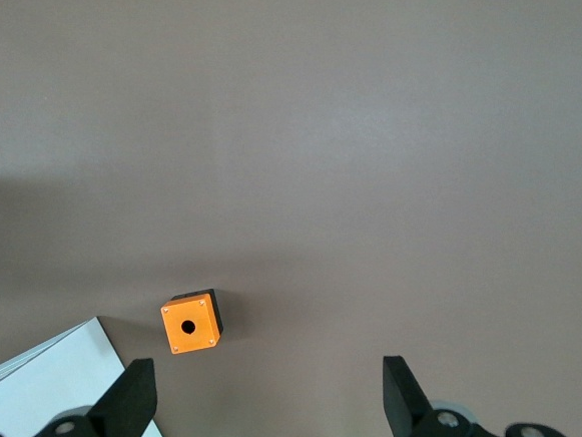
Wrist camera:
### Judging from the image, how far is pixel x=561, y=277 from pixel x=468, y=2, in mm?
around 466 mm

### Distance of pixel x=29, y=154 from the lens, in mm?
around 640 mm

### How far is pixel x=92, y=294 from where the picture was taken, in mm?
around 661 mm

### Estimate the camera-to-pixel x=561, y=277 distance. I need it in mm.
around 631 mm

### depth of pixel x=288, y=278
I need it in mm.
around 648 mm

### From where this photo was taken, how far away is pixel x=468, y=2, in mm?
around 593 mm

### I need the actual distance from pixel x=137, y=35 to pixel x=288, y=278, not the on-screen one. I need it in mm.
around 459 mm

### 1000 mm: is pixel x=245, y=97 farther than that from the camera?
nope

